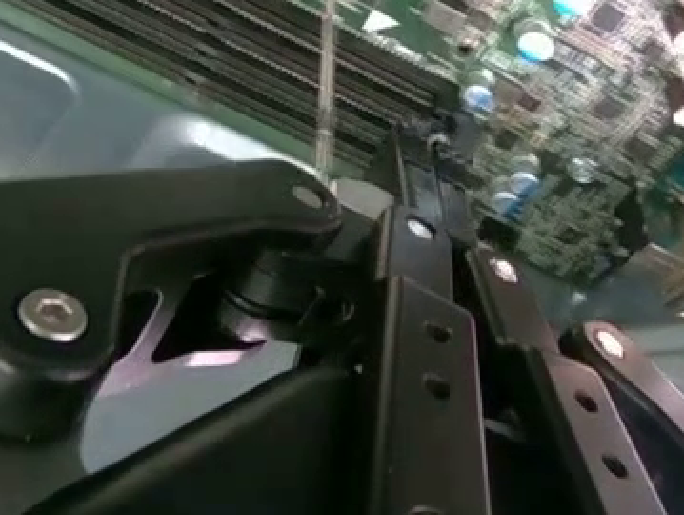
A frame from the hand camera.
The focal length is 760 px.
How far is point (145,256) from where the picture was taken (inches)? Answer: I'd say 3.4 in.
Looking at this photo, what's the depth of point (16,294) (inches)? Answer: Maybe 2.8 in.
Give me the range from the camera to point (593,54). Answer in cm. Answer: Somewhere near 19.2 cm.
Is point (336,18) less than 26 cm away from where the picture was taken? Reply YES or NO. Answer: YES
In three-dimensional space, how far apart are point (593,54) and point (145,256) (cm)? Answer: Just about 14.7 cm.
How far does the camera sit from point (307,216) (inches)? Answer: Around 4.2 in.
